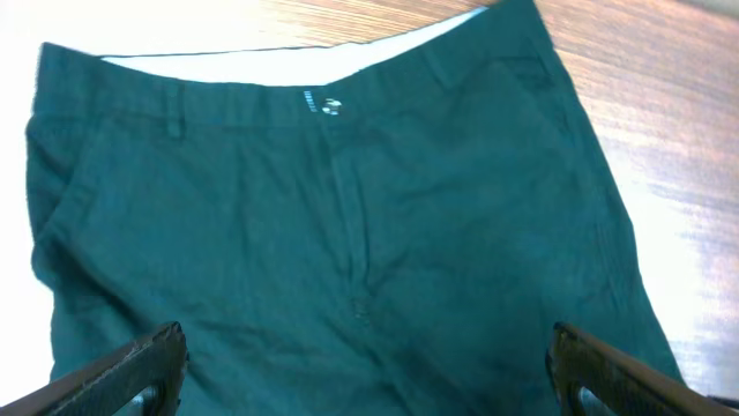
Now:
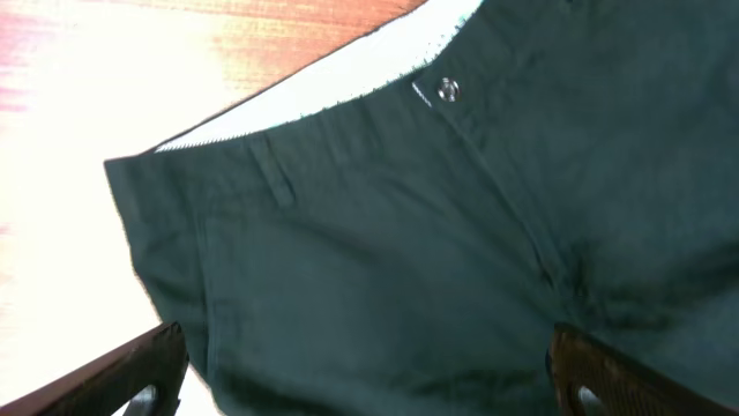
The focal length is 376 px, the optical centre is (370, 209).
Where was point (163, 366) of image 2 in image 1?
on the gripper
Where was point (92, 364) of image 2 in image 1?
on the gripper
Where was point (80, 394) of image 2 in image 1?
on the gripper
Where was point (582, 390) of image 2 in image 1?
on the gripper
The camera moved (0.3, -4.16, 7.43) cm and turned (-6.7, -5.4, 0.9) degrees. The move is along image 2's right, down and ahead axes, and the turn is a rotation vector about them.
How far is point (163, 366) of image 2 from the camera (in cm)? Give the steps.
In image 1: it moves with the camera, so can't triangulate
Depth ≈ 8.4 cm
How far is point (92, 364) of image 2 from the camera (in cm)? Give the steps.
In image 1: it moves with the camera, so can't triangulate
Depth ≈ 7.0 cm
